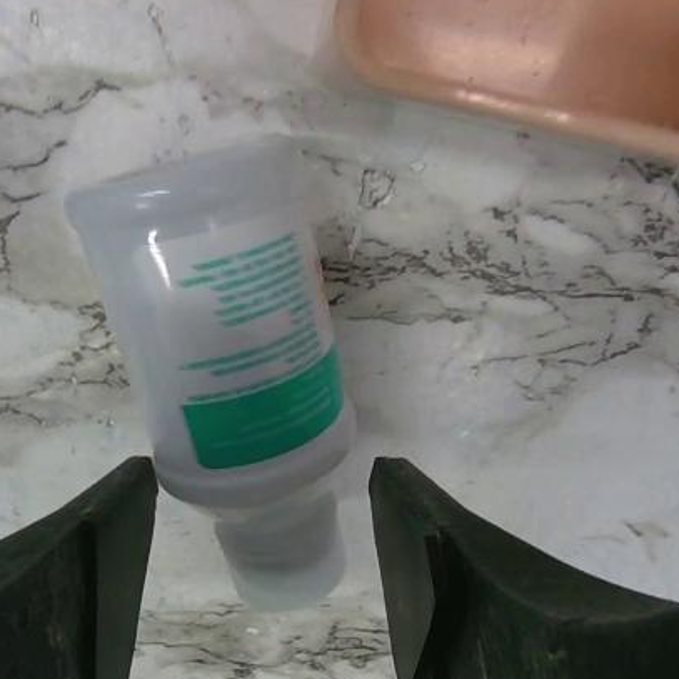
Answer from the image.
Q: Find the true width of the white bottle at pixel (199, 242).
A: Approximately 41 millimeters.
